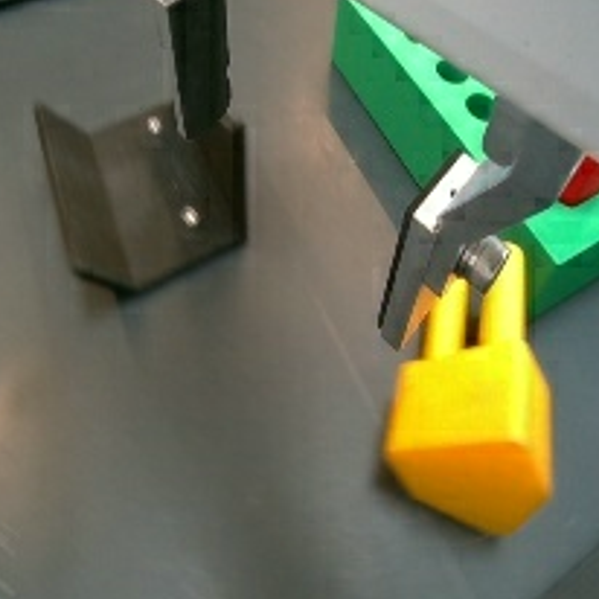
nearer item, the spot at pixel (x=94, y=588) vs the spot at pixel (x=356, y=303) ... spot at pixel (x=94, y=588)
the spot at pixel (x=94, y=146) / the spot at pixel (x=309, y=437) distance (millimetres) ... 222
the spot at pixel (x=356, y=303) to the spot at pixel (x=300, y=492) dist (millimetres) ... 96
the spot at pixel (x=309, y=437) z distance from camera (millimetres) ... 248
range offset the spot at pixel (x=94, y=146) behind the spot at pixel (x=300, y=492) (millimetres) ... 87
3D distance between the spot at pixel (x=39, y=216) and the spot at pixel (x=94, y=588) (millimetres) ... 191
